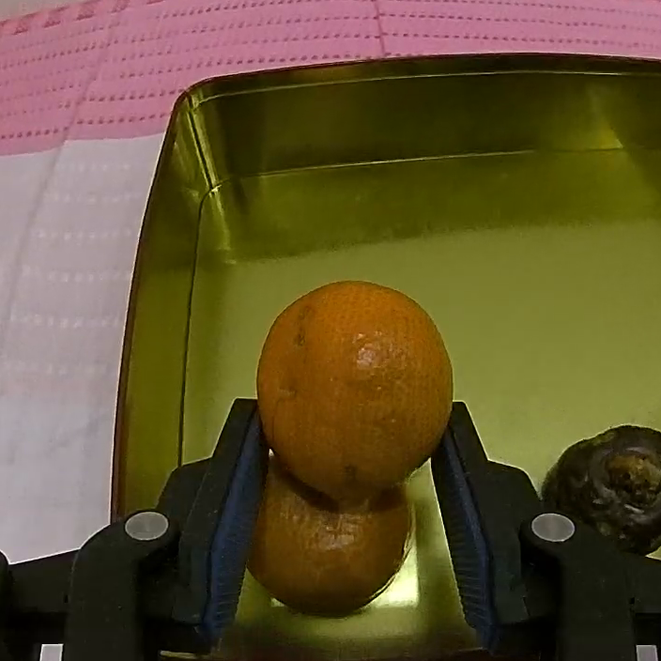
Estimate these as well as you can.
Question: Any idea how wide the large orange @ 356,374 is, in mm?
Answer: roughly 37 millimeters

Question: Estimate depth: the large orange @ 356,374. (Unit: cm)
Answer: roughly 9.6 centimeters

